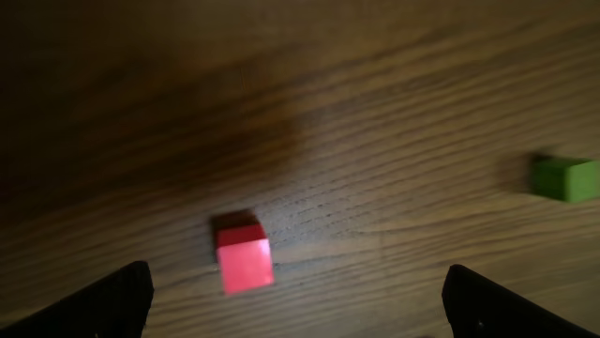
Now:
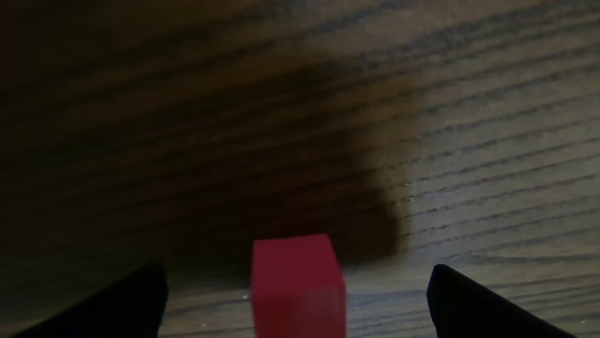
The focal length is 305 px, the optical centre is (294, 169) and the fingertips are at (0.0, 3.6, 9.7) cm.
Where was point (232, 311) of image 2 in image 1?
[208, 280]
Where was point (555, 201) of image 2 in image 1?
[389, 195]
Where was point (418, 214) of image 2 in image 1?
[312, 208]
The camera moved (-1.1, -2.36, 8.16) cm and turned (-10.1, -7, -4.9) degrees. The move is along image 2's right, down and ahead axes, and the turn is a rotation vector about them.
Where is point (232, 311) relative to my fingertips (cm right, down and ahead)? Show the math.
In image 1: (208, 280)
Lens distortion: small
With the camera's turn undone = (208, 280) rotated by (10.1, 7, 4.9) degrees = (244, 215)
Shift in y = 215 - 311 = -96 px
Pixels from centre = 215 - 169 = 46 px
Depth = (focal length × move down - pixels from centre × move ahead) / shift = (305 × (-2.36) - 46 × 8.16) / (-96) = (-719.8 - 375.36) / (-96) = -1095.16 / (-96) = 11.4 cm
Right of the camera = (x - centre x) × depth / focal length = (232 - 294) × 11.4 / 305 = -2.3 cm
Down from the camera = (y - centre y) × depth / focal length = (311 - 169) × 11.4 / 305 = 5.3 cm
Offset = (right, down, depth) - fingertips = (-2.3, 5.3, 11.4) - (0.0, 3.6, 9.7) = (-2.3, 1.7, 1.7) cm
Is that point where the fingertips would close? no
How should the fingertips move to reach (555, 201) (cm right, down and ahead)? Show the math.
In image 1: (389, 195)
Lens distortion: small
With the camera's turn undone = (389, 195) rotated by (10.1, 7, 4.9) degrees = (431, 151)
Shift in x = 431 - 555 = -124 px
Pixels from centre = 431 - 294 = 137 px
Depth = (focal length × move right - pixels from centre × move ahead) / shift = (305 × (-1.1) - 137 × 8.16) / (-124) = (-335.5 - 1117.92) / (-124) = -1453.42 / (-124) = 11.7 cm
Right of the camera = (x - centre x) × depth / focal length = (555 - 294) × 11.7 / 305 = 10.0 cm
Down from the camera = (y - centre y) × depth / focal length = (201 - 169) × 11.7 / 305 = 1.2 cm
Offset = (right, down, depth) - fingertips = (10.0, 1.2, 11.7) - (0.0, 3.6, 9.7) = (10.0, -2.4, 2.0) cm
Is that point where the fingertips would close? no
